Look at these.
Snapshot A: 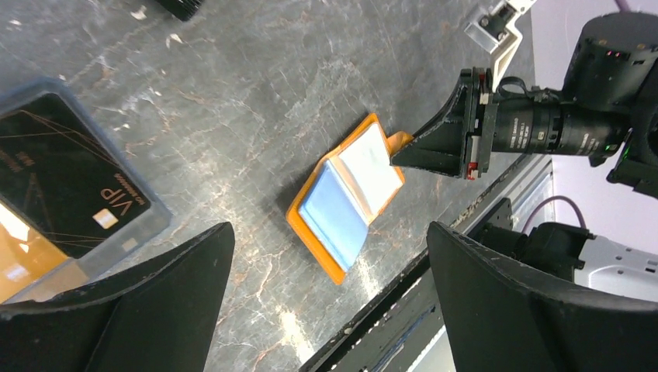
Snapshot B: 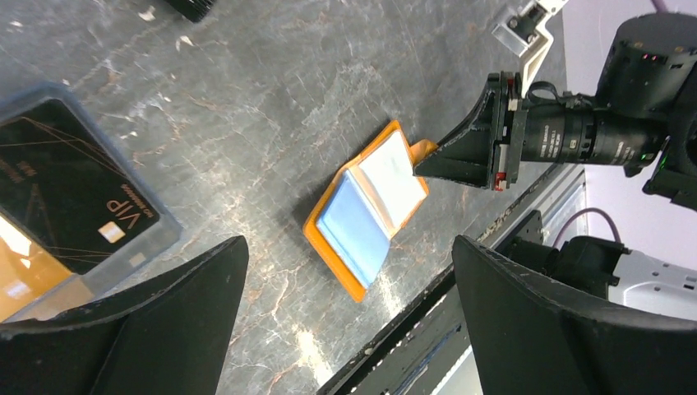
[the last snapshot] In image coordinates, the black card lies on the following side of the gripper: left.
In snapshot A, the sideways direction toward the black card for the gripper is left.
